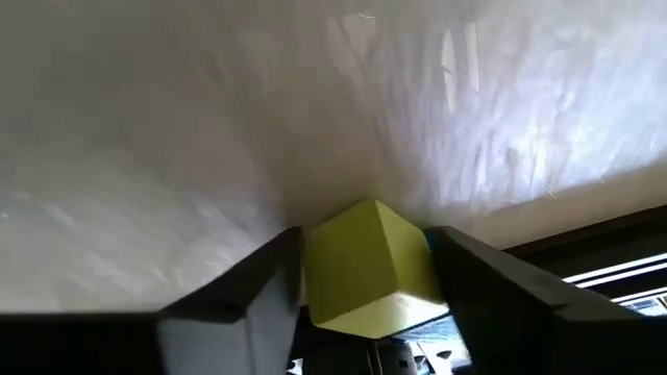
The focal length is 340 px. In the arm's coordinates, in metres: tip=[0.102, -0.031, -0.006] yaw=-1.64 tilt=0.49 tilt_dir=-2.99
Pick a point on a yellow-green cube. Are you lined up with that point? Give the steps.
Yellow-green cube: at (364, 267)
Spot straight below the gripper: (365, 246)
Offset right in the image ≈ -0.003 m
Offset up in the image ≈ 0.013 m, after correcting for the viewing angle (in raw pixels, the point is below the landing spot)
Image right, in the arm's axes = (cos(yaw), sin(yaw)) = (cos(-1.64), sin(-1.64)) = (-0.069, -0.998)
Image up, in the arm's axes = (-sin(yaw), cos(yaw)) = (0.998, -0.069)
Move = offset right × image right + offset up × image up = -0.003 × (-0.069, -0.998) + 0.013 × (0.998, -0.069) = (0.013, 0.002) m
Goal = tip + move = (0.102, -0.031) + (0.013, 0.002) = (0.115, -0.029) m
Distance to move = √(0.013² + 0.002²) = 0.013 m
Lined up (within 0.02 m)? 0.013 < 0.02, so yes
